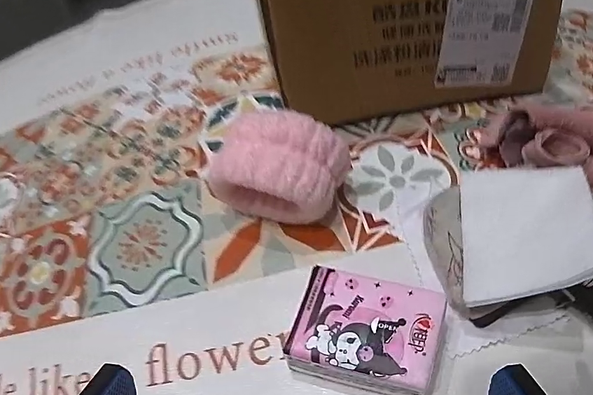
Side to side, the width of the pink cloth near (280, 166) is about 0.073 m.
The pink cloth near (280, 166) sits 0.235 m from the camera.
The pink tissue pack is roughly 0.071 m across.
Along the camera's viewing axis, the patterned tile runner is 0.311 m out.
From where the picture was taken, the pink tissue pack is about 0.200 m away.
